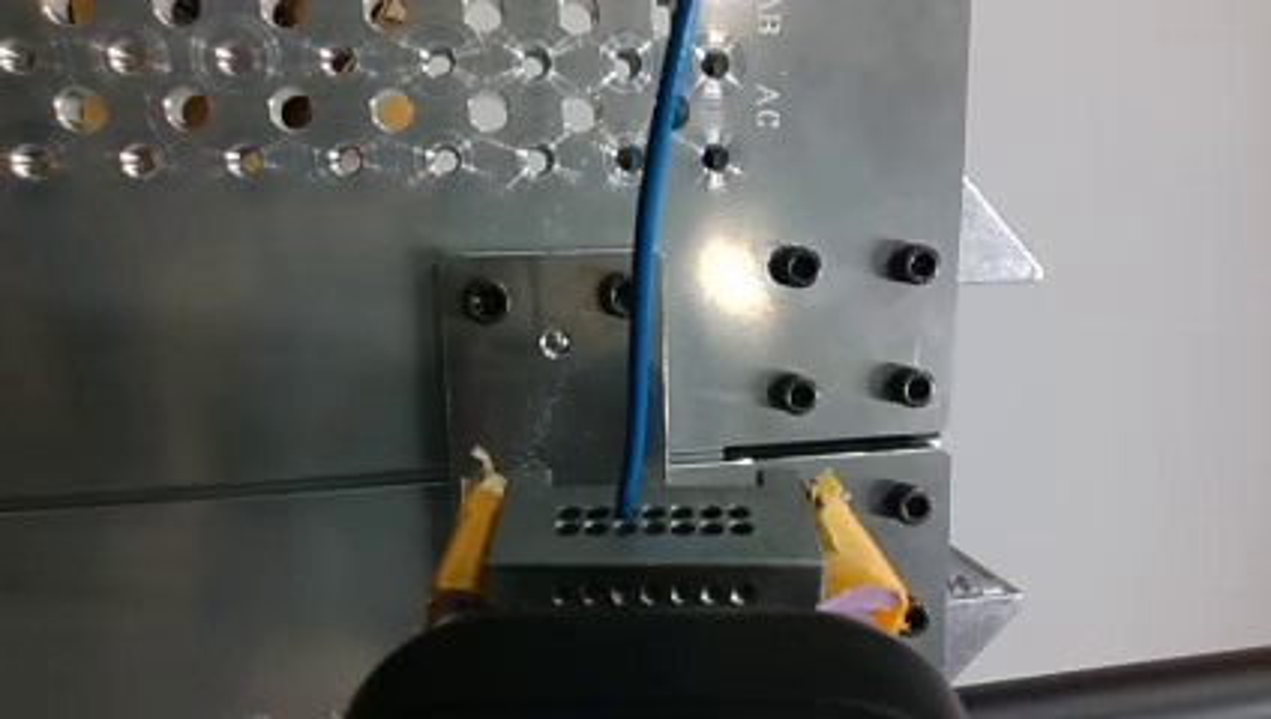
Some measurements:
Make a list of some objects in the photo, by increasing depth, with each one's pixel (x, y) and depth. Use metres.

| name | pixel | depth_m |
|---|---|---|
| gray metal plate | [223, 265] | 0.189 |
| black socket bolt | [484, 301] | 0.194 |
| black socket bolt | [616, 295] | 0.200 |
| black socket bolt | [714, 64] | 0.201 |
| gray metal plate | [544, 387] | 0.202 |
| gray metal plate | [265, 606] | 0.203 |
| black socket bolt | [631, 160] | 0.203 |
| black socket bolt | [714, 157] | 0.205 |
| black socket bolt | [792, 265] | 0.211 |
| black socket bolt | [909, 265] | 0.213 |
| black socket bolt | [792, 393] | 0.217 |
| black socket bolt | [909, 387] | 0.223 |
| black socket bolt | [909, 504] | 0.227 |
| gray metal plate | [921, 555] | 0.232 |
| black socket bolt | [918, 618] | 0.232 |

